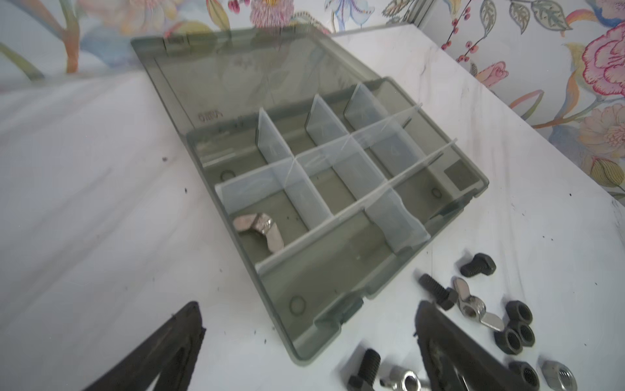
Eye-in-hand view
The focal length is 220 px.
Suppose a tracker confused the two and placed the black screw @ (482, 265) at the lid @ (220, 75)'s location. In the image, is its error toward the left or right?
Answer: Left.
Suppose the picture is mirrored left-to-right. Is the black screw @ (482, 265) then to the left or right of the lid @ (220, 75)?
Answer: Left.
